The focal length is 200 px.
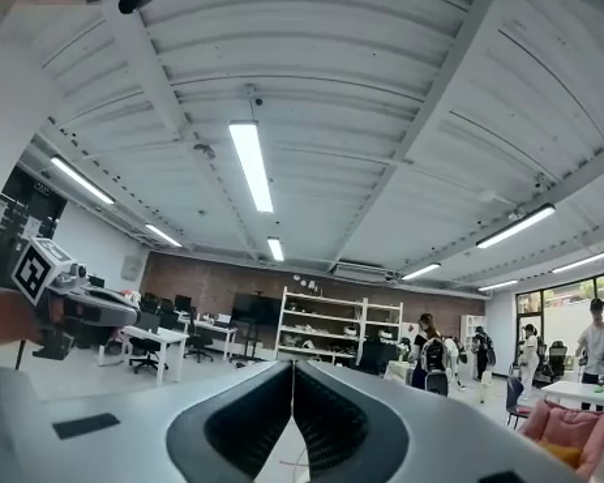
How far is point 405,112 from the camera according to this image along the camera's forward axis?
4.446 feet

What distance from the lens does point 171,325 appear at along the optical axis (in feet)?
9.665

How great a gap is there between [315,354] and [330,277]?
1.918 meters

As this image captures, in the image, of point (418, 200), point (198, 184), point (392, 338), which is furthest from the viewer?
point (392, 338)

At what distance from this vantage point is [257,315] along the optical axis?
4521 millimetres

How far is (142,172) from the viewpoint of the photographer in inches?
93.37

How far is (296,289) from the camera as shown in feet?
15.706

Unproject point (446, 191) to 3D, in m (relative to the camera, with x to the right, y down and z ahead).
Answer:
(1.694, -0.628, 2.020)

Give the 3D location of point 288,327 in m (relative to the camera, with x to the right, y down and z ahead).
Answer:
(-0.306, 2.016, 4.343)

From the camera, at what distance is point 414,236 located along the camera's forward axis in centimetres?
316.3

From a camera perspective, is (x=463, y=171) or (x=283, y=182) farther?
(x=283, y=182)

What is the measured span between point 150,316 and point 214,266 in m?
2.802

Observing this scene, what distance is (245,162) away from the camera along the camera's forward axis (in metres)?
1.559

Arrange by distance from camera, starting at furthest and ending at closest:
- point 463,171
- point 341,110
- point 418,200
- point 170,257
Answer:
point 170,257 > point 418,200 > point 463,171 > point 341,110

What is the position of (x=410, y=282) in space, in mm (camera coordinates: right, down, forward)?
(2788, 999, 4603)

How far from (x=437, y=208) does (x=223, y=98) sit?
2.703 meters

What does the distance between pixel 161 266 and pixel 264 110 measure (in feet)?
16.921

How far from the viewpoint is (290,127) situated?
168.7 centimetres

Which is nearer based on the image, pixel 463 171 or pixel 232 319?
pixel 463 171

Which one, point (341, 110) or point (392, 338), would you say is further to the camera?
point (392, 338)

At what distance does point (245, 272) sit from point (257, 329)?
150.0 centimetres

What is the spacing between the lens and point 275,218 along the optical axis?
3.326 meters

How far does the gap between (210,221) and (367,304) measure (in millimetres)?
3931
